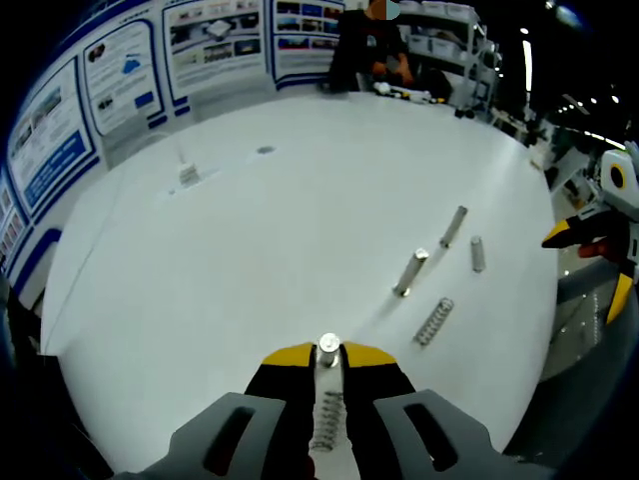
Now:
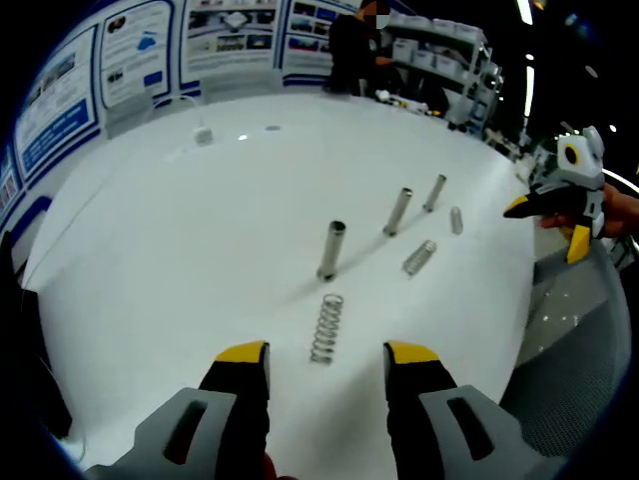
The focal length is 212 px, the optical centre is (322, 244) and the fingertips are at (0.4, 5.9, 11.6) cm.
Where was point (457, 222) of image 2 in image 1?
[478, 255]
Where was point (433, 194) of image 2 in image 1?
[452, 229]
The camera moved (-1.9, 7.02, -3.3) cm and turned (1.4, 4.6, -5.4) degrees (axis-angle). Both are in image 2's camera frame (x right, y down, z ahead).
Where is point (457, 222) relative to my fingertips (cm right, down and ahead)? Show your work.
In image 1: (478, 255)
Lens distortion: too large to triangulate
Depth by eye ≈ 25.8 cm
Right of the camera ≈ 19.2 cm
Down from the camera ≈ -3.2 cm
Offset = (right, down, depth) - fingertips = (19.2, -3.2, 25.8) - (0.4, 5.9, 11.6) = (18.8, -9.1, 14.2) cm
Between the fingers? no
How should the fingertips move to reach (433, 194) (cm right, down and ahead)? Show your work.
In image 1: (452, 229)
Lens distortion: too large to triangulate
Depth by eye ≈ 26.1 cm
Right of the camera ≈ 15.4 cm
Down from the camera ≈ -7.0 cm
Offset = (right, down, depth) - fingertips = (15.4, -7.0, 26.1) - (0.4, 5.9, 11.6) = (15.0, -12.9, 14.5) cm
Between the fingers? no
